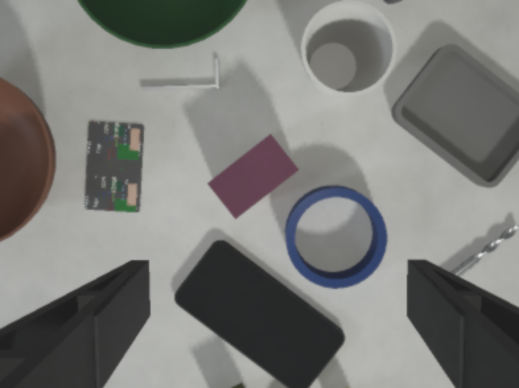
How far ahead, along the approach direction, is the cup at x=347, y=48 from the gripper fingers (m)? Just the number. 0.306
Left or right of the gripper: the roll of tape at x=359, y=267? right
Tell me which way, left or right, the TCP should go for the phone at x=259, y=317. left
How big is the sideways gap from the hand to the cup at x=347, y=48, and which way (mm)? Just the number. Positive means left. -67
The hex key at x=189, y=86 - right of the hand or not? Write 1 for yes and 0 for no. 0
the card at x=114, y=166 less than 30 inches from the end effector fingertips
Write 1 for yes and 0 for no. 1
